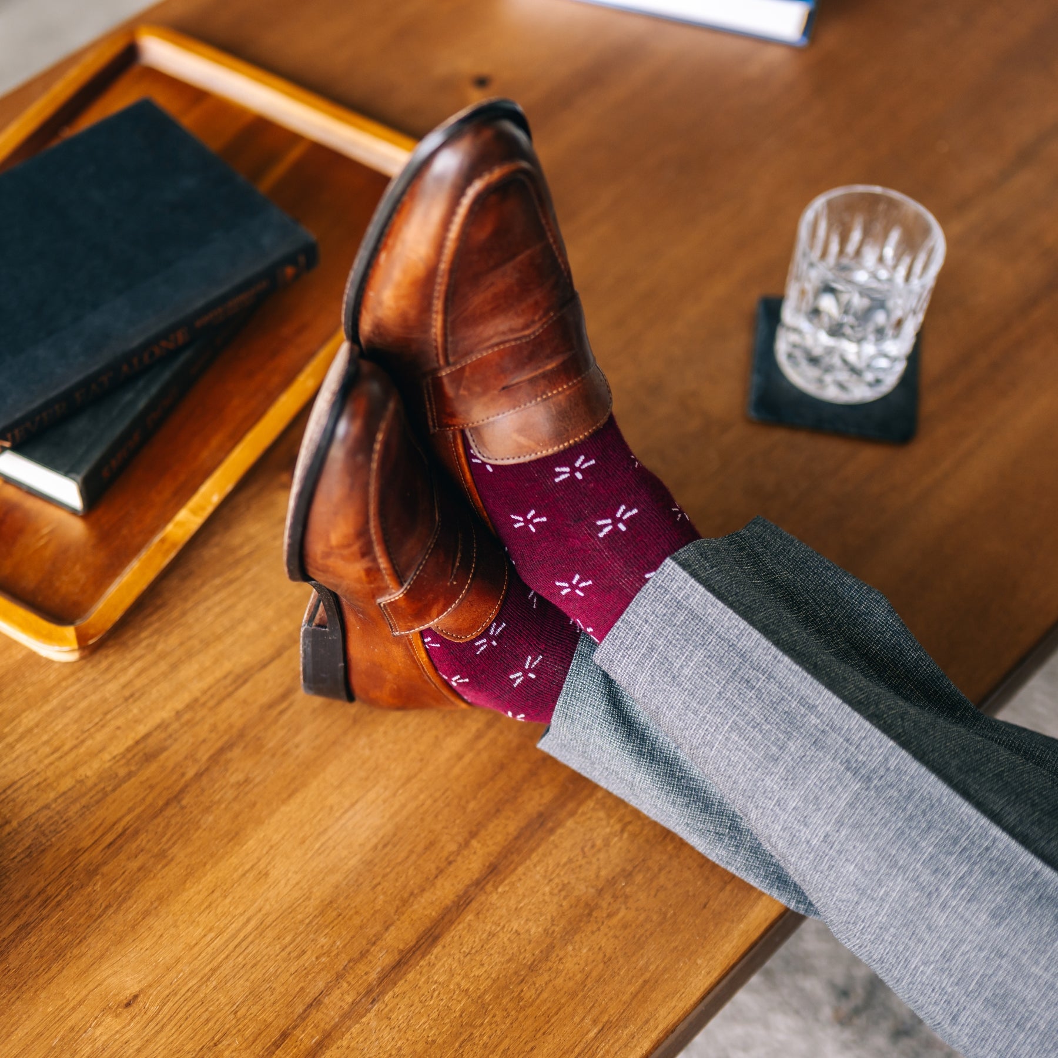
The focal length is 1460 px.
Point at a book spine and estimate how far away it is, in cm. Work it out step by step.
Position in the image: (153, 415)
Opposite edges: (77, 512), (247, 309)
Apparent span = √((247 − 77)² + (512 − 309)²) = 265 px
True span ≈ 15.5 cm
Distance = focal length × true span ÷ apparent span = 1460 × 15.5 ÷ 265 = 85.4 cm
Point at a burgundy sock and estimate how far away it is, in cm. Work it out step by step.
Position in the image: (585, 524)
Opposite edges: (471, 456), (657, 566)
Apparent span = √((657 − 471)² + (566 − 456)²) = 216 px
True span ≈ 11.7 cm
Distance = focal length × true span ÷ apparent span = 1460 × 11.7 ÷ 216 = 79.1 cm
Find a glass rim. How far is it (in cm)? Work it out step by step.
Position in the image: (888, 195)
Opposite edges: (814, 198), (947, 244)
Apparent span = √((947 − 814)² + (244 − 198)²) = 141 px
True span ≈ 8.5 cm
Distance = focal length × true span ÷ apparent span = 1460 × 8.5 ÷ 141 = 88.0 cm
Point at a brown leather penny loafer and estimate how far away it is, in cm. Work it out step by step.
Position in the image: (477, 300)
Opposite edges: (445, 125), (486, 518)
Apparent span = √((486 − 445)² + (518 − 125)²) = 395 px
True span ≈ 19.5 cm
Distance = focal length × true span ÷ apparent span = 1460 × 19.5 ÷ 395 = 72.1 cm
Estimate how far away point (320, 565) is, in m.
0.71
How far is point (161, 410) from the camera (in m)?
0.87
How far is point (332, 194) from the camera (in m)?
0.98
